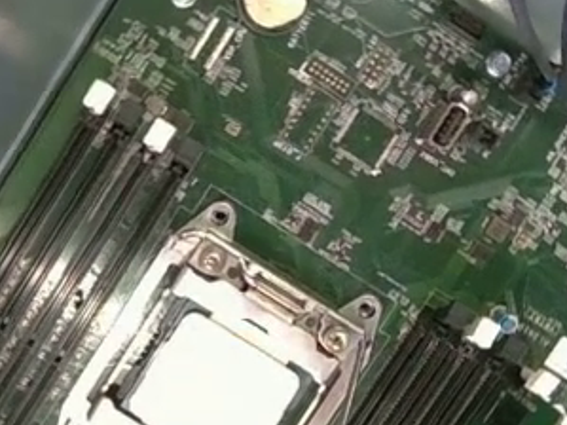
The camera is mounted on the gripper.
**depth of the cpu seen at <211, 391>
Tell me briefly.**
235 millimetres from the camera.

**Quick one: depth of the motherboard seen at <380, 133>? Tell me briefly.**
Around 239 millimetres.

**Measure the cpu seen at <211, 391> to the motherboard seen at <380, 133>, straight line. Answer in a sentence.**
The distance is about 96 millimetres.

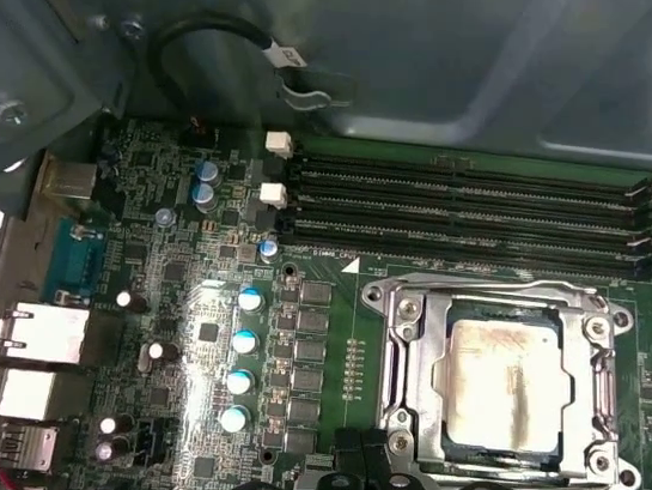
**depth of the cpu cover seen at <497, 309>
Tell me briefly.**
174 millimetres from the camera.

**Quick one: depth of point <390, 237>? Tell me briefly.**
Around 181 millimetres.

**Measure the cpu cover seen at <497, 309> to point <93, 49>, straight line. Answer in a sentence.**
The distance is about 154 millimetres.

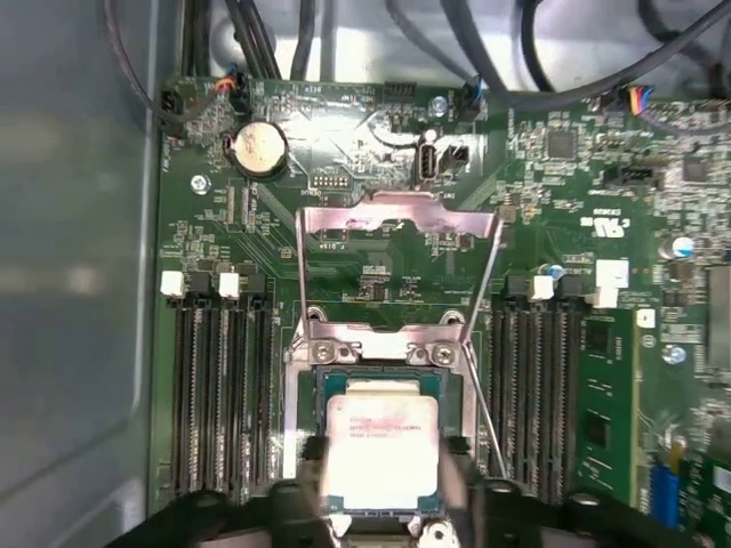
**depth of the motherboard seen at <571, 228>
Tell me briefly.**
184 millimetres from the camera.

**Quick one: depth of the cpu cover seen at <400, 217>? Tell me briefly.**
Around 181 millimetres.

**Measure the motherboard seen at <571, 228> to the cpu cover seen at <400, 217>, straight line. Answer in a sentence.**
The distance is about 71 millimetres.

